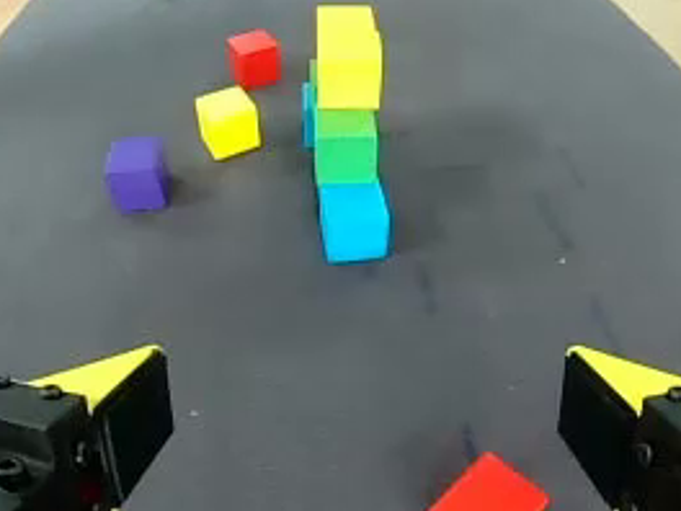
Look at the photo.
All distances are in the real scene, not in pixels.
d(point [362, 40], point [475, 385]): 17.2 centimetres
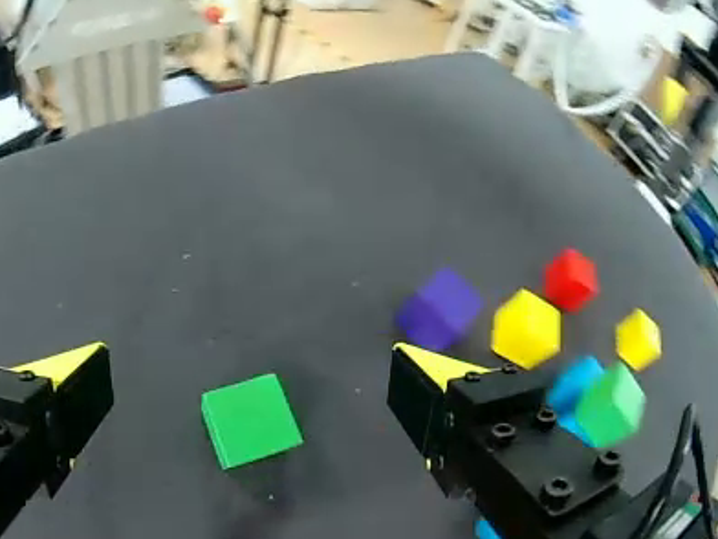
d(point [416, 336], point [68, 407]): 17.0 centimetres
